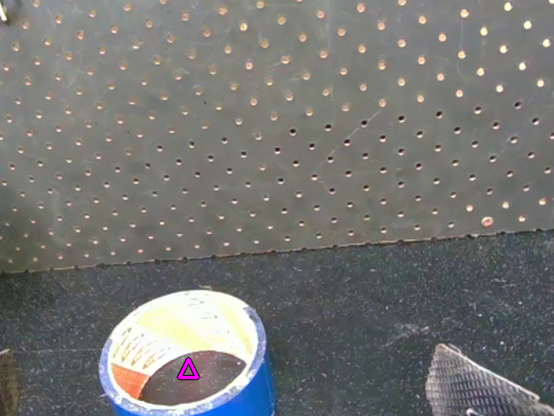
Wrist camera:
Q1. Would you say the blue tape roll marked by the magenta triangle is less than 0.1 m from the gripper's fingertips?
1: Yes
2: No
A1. 2: No

